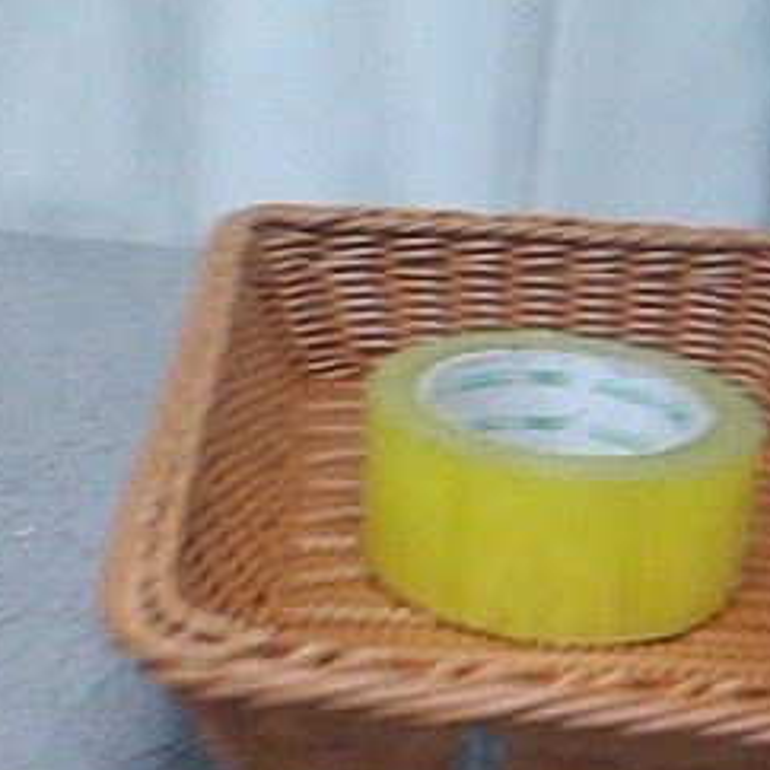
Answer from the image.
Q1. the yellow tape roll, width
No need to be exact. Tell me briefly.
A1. Around 103 mm across.

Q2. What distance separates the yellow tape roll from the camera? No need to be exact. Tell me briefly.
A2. Close to 393 mm.

